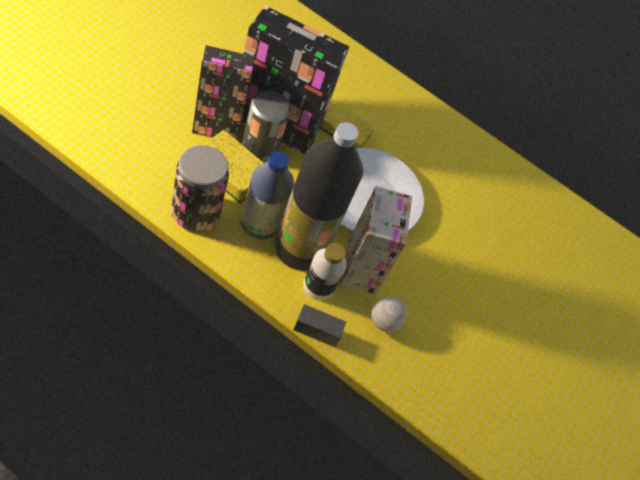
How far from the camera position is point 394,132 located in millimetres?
1496

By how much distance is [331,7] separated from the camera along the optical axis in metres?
2.702

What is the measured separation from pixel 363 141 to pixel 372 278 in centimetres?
30.2

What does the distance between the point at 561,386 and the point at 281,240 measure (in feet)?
1.694

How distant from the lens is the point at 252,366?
575mm

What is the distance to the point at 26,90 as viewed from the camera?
1356 mm

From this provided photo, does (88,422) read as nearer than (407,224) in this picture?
Yes

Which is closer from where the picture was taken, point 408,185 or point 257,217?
point 257,217

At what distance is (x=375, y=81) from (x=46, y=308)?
3.085ft

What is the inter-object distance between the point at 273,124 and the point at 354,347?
0.386 meters

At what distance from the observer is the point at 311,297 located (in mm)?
1271

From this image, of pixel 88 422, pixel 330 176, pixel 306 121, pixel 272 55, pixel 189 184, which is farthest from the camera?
pixel 306 121

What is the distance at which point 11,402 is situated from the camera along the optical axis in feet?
3.958

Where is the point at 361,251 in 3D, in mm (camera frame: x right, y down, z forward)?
(63, 17, 1200)

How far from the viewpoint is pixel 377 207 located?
3.890 ft

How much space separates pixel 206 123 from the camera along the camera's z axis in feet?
4.467

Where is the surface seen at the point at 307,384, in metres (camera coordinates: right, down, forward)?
(-0.009, 0.104, 0.567)
